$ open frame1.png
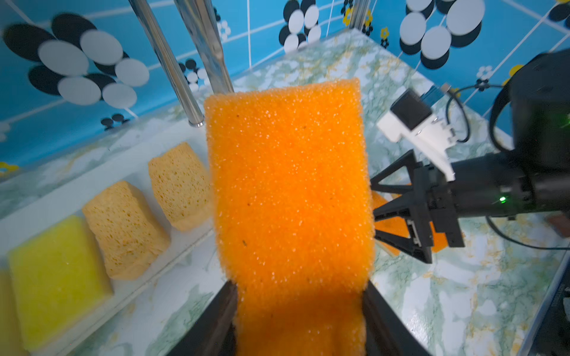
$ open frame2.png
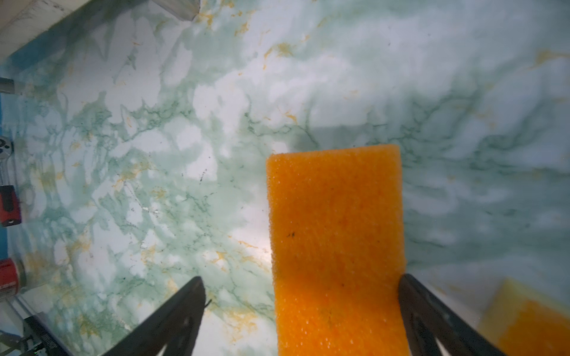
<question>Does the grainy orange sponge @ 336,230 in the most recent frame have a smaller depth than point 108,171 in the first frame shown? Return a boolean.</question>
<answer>True</answer>
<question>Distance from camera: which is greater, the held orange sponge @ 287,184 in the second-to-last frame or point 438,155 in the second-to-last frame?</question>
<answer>point 438,155 in the second-to-last frame</answer>
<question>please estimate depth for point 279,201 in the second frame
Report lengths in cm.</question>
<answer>9.5</answer>
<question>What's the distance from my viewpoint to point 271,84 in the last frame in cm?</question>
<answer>13.5</answer>
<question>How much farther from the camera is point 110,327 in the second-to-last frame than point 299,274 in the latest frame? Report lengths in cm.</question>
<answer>18.0</answer>
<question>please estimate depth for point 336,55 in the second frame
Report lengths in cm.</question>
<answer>11.7</answer>
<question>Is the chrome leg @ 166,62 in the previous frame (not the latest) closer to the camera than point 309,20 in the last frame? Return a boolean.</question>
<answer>False</answer>
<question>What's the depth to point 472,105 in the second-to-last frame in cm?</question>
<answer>56.3</answer>
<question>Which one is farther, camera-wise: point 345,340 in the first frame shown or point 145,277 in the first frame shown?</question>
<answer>point 145,277 in the first frame shown</answer>
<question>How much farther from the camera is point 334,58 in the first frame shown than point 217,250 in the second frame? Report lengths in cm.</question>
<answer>42.8</answer>
